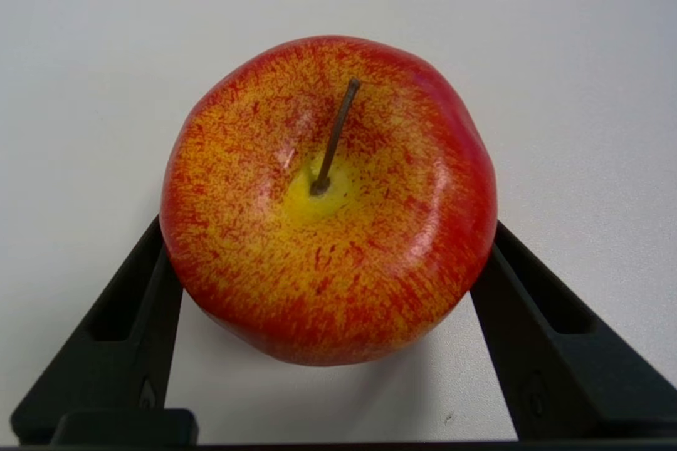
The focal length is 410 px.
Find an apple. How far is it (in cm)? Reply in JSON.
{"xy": [329, 260], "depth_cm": 7.2}
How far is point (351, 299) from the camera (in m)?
0.071
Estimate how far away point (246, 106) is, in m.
0.082
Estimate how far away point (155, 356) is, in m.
0.080
